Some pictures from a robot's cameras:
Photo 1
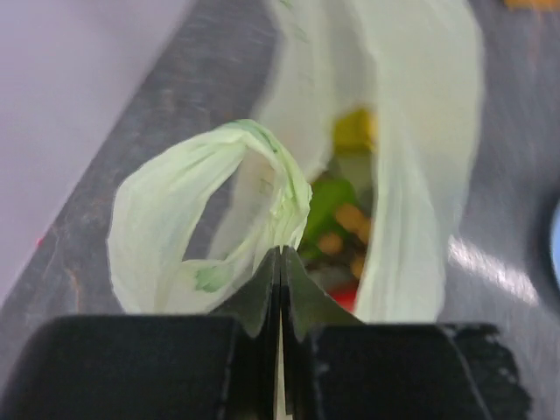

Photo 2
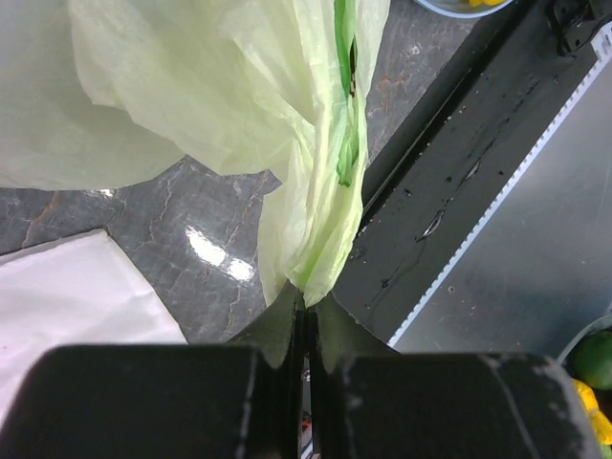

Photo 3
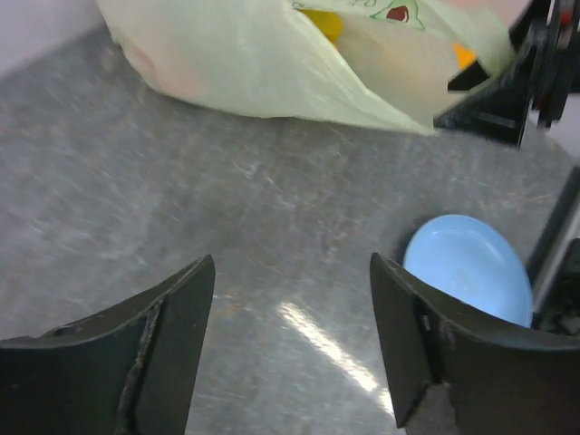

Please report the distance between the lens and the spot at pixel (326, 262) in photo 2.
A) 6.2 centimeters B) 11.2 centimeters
B
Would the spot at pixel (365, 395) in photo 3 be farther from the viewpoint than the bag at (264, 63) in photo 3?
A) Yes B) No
A
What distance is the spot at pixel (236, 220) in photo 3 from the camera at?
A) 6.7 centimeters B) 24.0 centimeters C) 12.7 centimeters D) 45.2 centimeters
D
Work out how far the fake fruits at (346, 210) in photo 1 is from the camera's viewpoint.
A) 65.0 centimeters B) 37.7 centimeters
B
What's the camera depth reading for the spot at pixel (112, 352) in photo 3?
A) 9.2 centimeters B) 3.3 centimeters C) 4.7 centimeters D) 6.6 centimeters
D
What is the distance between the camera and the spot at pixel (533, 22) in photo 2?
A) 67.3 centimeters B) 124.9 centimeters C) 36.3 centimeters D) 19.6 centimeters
C
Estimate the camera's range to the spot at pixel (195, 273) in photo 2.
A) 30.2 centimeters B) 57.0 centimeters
A
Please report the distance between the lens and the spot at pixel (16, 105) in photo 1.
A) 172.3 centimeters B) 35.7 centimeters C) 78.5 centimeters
B
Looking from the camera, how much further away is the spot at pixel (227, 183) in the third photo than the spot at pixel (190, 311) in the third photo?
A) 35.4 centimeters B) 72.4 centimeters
A
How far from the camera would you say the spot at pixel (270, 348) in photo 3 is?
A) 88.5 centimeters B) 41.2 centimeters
B
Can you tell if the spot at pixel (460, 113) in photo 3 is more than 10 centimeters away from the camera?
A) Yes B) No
A
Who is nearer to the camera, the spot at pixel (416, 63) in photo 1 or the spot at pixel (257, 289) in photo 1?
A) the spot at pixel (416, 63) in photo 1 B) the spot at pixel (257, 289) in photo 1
B
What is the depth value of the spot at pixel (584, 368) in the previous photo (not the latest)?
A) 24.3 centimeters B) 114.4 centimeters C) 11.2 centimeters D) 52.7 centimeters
D
